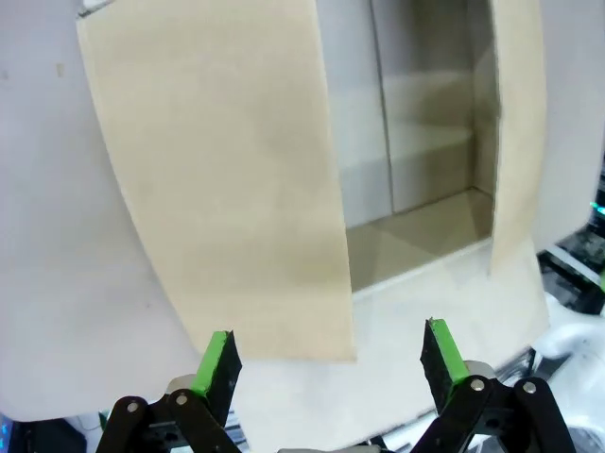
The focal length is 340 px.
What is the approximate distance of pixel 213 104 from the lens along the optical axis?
0.15m

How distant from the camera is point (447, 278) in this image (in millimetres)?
295

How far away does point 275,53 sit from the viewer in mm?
132

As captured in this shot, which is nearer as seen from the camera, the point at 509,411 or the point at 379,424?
the point at 509,411

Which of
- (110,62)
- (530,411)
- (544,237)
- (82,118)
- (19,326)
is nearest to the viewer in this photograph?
(530,411)

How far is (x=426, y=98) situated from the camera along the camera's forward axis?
324mm

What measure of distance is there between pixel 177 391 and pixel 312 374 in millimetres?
188

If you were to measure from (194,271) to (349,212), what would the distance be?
0.649 ft

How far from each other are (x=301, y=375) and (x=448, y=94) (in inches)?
12.47

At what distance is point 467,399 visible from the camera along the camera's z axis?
0.08m

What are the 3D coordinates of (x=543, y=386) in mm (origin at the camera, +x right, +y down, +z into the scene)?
(73, 47, 78)

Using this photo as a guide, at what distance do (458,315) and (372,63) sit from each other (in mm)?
250

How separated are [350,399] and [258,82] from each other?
25.2cm

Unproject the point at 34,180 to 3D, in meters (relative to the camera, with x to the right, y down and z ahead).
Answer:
(-0.245, -0.047, 0.243)

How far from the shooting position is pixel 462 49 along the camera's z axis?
30.9cm

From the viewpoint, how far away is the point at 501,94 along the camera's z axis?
0.18 meters

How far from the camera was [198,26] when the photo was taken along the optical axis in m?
0.13

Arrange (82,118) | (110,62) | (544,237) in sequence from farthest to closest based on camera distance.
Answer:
1. (544,237)
2. (82,118)
3. (110,62)

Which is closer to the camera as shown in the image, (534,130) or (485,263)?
(534,130)

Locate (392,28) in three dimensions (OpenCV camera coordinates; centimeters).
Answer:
(8.6, -19.4, 28.1)

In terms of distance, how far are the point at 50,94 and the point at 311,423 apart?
0.36m

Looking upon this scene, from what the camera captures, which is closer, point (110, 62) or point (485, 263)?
point (110, 62)

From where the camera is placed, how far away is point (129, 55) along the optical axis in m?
0.14
